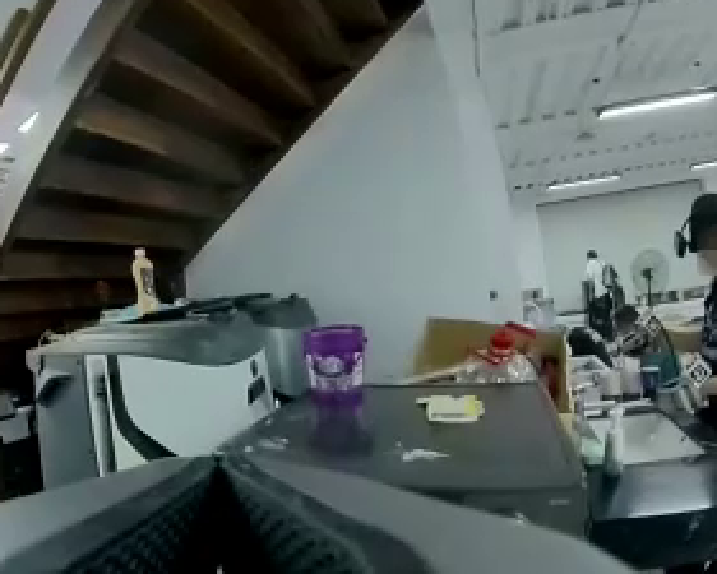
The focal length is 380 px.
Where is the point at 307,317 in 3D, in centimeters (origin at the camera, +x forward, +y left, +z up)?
(176.7, 22.6, -14.1)

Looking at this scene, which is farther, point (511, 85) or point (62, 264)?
point (511, 85)

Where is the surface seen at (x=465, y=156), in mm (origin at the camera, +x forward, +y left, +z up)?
(1958, -555, 635)

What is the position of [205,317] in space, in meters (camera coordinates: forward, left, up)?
(1.020, 0.421, -0.090)

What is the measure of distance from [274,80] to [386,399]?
1.43m

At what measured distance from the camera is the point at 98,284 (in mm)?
1615

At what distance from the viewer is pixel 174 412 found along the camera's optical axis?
2.710 feet

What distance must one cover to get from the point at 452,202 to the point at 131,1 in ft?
5.36

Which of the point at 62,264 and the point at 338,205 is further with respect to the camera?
the point at 338,205

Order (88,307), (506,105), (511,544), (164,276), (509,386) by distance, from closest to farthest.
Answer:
(511,544) → (509,386) → (88,307) → (164,276) → (506,105)

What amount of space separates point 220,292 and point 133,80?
1359mm

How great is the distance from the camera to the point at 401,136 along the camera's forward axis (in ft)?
6.53

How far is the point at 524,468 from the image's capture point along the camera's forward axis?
552 millimetres

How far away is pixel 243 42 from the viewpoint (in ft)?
4.19

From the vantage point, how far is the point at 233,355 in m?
0.98

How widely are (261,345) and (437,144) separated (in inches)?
54.64

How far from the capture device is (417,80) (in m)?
1.97

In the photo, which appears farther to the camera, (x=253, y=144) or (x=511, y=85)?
(x=511, y=85)

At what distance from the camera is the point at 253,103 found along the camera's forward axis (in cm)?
174.2

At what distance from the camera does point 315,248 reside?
2080mm

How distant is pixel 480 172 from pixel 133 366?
188.5 cm

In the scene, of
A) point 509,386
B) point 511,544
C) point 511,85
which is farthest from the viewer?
point 511,85

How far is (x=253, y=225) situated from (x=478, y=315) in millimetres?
1279
